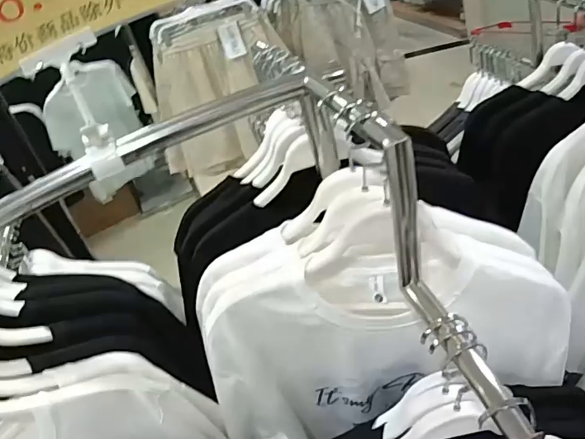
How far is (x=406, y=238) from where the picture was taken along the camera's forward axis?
48.0cm

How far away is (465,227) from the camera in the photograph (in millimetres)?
598

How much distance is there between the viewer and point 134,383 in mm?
580

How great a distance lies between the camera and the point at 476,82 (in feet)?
3.924

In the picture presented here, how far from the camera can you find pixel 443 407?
0.499m

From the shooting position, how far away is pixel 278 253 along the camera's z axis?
607mm

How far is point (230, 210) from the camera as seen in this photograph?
0.752m

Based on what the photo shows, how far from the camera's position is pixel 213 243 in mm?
749

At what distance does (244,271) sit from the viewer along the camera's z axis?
0.626 meters
